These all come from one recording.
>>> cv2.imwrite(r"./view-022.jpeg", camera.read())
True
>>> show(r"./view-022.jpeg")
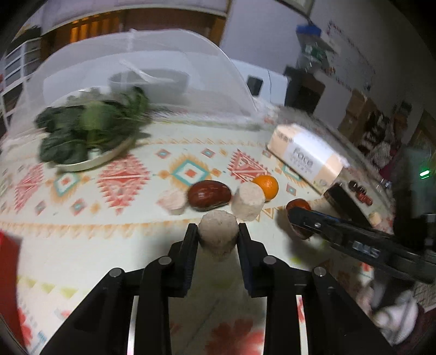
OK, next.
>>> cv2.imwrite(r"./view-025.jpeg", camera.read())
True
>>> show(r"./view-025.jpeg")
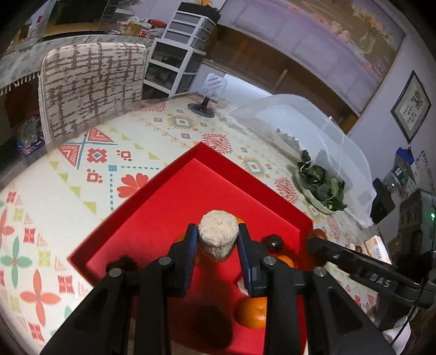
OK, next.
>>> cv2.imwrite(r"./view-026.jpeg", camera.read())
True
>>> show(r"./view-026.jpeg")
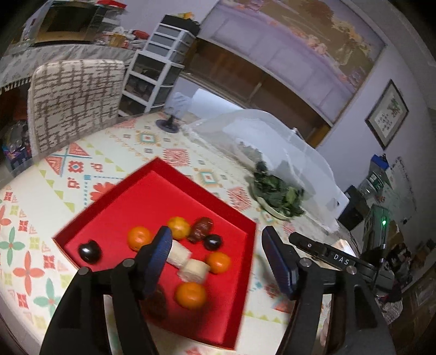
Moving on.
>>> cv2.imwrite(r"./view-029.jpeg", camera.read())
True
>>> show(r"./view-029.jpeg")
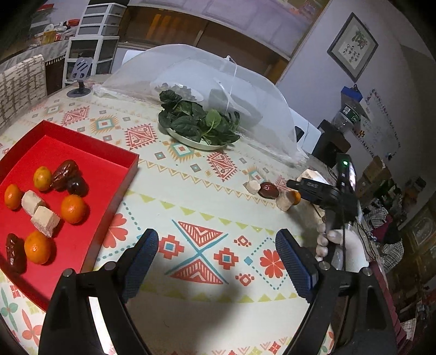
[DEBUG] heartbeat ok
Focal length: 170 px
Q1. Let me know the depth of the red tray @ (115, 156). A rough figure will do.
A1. 9 inches or so.

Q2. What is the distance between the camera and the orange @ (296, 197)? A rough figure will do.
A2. About 13 inches from the camera.

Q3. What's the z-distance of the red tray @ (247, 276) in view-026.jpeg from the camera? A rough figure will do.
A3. That's 9 inches.

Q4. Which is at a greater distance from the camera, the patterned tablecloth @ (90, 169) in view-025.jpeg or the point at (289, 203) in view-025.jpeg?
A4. The point at (289, 203) in view-025.jpeg is more distant.

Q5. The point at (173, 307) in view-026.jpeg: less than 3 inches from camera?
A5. no

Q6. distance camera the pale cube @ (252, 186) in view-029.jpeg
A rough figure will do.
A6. The camera is 13 inches from the pale cube @ (252, 186) in view-029.jpeg.

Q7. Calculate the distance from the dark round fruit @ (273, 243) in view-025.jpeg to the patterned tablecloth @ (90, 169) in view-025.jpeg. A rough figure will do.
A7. The distance is about 10 inches.

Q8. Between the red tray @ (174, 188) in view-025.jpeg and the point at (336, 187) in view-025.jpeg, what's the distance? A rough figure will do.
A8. Close to 16 inches.

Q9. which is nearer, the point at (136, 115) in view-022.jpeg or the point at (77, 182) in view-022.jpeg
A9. The point at (77, 182) in view-022.jpeg, it seems.

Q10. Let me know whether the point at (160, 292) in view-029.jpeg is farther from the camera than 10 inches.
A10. no

